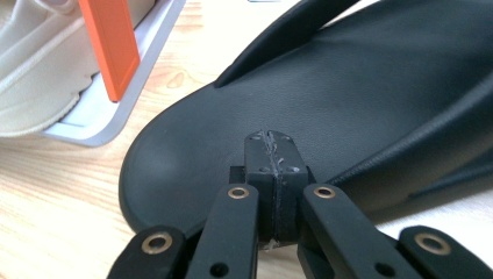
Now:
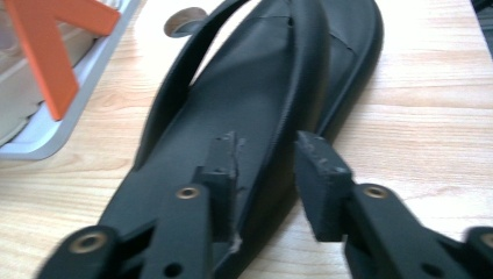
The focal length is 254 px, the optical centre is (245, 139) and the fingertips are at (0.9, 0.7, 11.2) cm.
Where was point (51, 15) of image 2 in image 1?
out of view
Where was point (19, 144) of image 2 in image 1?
[70, 126]
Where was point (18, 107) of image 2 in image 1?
[70, 80]
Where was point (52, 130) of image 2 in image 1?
[109, 114]
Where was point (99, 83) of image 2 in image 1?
[162, 55]
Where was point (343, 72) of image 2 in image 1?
out of view
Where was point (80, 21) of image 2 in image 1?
out of view
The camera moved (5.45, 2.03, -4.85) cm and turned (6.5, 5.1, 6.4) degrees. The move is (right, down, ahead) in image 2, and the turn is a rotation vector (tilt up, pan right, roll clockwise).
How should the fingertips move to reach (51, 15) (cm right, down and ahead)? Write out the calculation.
Same point in image 1: out of view, so can't triangulate
Estimated depth ≈ 20.6 cm
Right of the camera ≈ -15.9 cm
Down from the camera ≈ -10.2 cm
From the fingertips = (right, down, depth) - fingertips = (-15.9, -10.2, 20.6) - (0.9, 0.7, 11.2) = (-16.8, -10.9, 9.4) cm
Between the fingers? no
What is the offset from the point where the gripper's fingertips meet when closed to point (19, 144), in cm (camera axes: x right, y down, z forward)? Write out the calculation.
Same point in image 1: (70, 126)
Lens distortion: small
Corrected for the turn = (70, 126) rotated by (-6.5, -5.1, -6.4) degrees = (35, 177)
Shift in y = 177 - 144 = 33 px
Pixels from centre = 177 - 139 = 38 px
Depth = (focal length * move down - pixels from centre * move ahead) / shift = (254 * 2.03 - 38 * (-4.85)) / 33 = (515.62 - (-184.3)) / 33 = 699.92 / 33 = 21.2 cm
Right of the camera ≈ -19.2 cm
Down from the camera ≈ 0.5 cm
From the fingertips = (right, down, depth) - fingertips = (-19.2, 0.5, 21.2) - (0.9, 0.7, 11.2) = (-20.1, -0.2, 10.0) cm
Between the fingers? no
